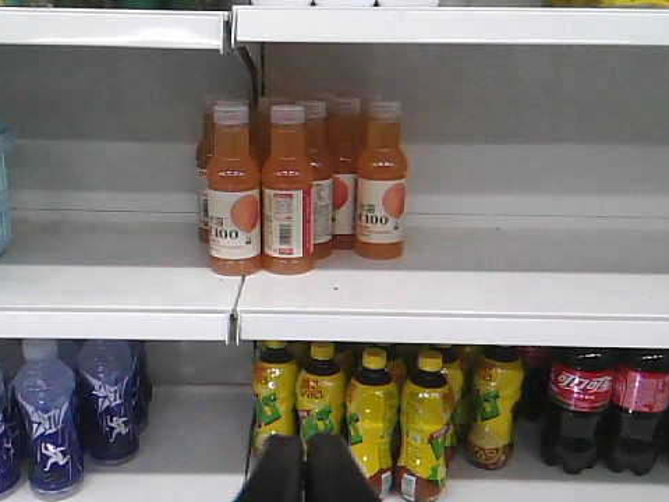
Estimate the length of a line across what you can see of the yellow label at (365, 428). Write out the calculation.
Real size ~ 6.0 cm
Endpoints: (347, 428), (395, 428)
Apparent size = 395 - 347 = 48 px
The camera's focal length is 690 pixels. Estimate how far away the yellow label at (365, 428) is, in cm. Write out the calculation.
Depth = focal length * real size / apparent size = 690 * 6.0 / 48 = 86.2 cm
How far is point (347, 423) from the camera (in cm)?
89.1
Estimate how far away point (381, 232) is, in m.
0.897
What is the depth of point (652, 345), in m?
0.744
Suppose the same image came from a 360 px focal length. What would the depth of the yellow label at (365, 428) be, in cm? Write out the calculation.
Depth = focal length * real size / apparent size = 360 * 6.0 / 48 = 45.0 cm
